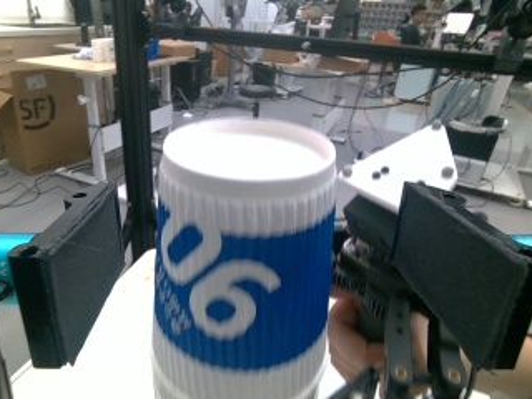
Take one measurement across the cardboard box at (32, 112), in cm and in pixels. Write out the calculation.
Physical size ≈ 64.5 cm
Edge pixels: (25, 70), (43, 169)
Size in pixels = √((43 - 25)² + (169 - 70)²) = 101 px
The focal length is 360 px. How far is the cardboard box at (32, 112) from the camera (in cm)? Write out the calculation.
Depth = focal length × physical size / size in pixels = 360 × 64.5 / 101 = 229.9 cm
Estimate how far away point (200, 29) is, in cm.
106.3
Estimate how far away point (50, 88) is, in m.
2.296
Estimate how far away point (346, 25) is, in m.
2.695
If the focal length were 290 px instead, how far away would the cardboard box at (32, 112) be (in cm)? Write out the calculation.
Depth = focal length × physical size / size in pixels = 290 × 64.5 / 101 = 185.2 cm
